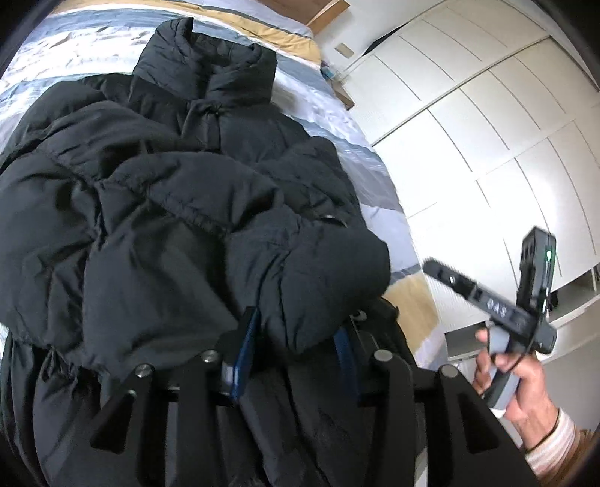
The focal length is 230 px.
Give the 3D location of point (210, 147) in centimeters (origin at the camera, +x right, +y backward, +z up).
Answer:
(-11.5, -27.0, 14.0)

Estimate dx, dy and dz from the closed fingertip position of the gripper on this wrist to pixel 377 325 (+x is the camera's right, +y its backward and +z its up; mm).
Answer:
(101, -134, -56)

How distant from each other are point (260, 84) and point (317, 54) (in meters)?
1.000

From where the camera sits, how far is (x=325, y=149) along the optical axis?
34.3 cm

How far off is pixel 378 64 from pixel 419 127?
729mm

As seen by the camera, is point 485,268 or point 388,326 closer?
point 388,326

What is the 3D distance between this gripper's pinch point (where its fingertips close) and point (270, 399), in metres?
0.082

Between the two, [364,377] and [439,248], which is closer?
[364,377]

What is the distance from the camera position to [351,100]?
4.831 feet

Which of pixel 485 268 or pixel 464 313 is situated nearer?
pixel 485 268

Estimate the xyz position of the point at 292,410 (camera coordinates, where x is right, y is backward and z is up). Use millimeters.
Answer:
(-3, -158, -131)

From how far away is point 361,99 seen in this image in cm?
148.4

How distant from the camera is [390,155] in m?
1.384

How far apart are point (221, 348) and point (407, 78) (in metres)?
1.879

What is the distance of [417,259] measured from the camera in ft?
2.227

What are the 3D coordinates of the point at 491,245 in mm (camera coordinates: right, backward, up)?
(1074, -935, 39)

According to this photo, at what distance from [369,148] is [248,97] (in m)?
0.586

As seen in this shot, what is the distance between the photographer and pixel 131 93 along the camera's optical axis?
0.187m

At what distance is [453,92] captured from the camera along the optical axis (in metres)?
0.945

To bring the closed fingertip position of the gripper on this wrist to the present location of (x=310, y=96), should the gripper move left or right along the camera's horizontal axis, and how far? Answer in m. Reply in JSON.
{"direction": "right", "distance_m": 0.049}

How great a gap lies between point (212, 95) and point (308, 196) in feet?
0.811

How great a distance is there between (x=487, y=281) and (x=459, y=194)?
522mm

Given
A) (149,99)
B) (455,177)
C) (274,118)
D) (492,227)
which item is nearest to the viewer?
(149,99)

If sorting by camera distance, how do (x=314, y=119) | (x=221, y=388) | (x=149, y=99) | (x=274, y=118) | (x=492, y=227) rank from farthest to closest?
(x=492, y=227), (x=314, y=119), (x=274, y=118), (x=149, y=99), (x=221, y=388)

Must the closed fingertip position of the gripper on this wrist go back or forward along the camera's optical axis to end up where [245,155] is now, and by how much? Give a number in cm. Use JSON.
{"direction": "forward", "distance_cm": 17.2}

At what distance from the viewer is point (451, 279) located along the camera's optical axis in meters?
0.196

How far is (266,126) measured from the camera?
325 mm
